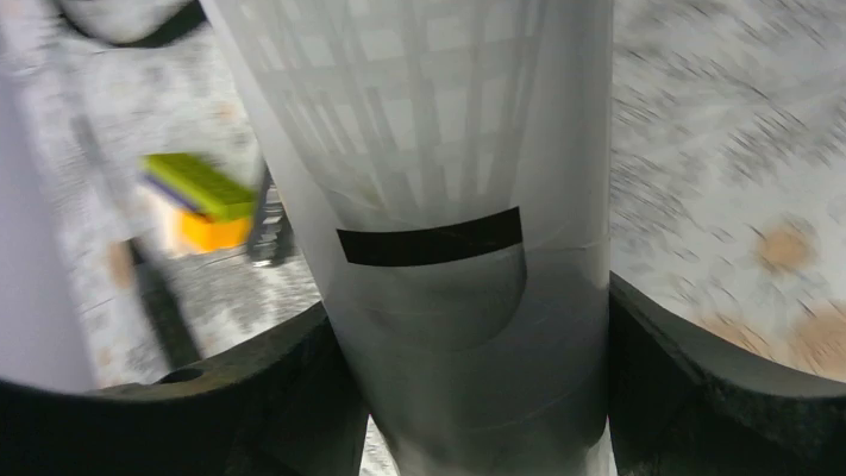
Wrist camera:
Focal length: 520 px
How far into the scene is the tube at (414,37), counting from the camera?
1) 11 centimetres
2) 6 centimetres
2)
